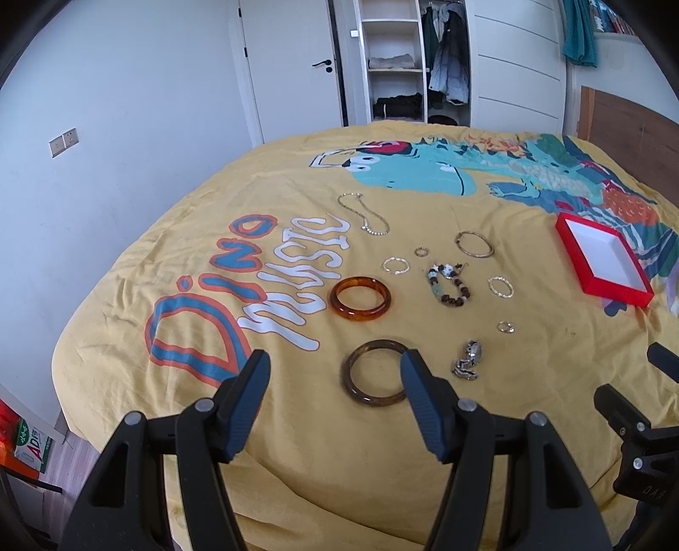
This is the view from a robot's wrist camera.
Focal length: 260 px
1. Distance of the point at (182, 165) from camera < 290 cm? Yes or no?
Yes.
2. Please determine whether the point at (525, 257) is closer to the camera than the point at (199, 84). Yes or no?
Yes.
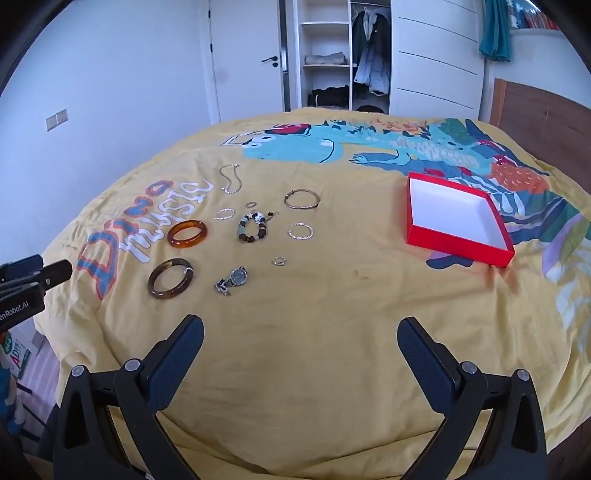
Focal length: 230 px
3. Distance of the point at (477, 145) from camera < 50 cm? Yes or no?
No.
4. Please determine whether the point at (461, 88) is closer to the camera than the point at (174, 345). Yes or no?
No.
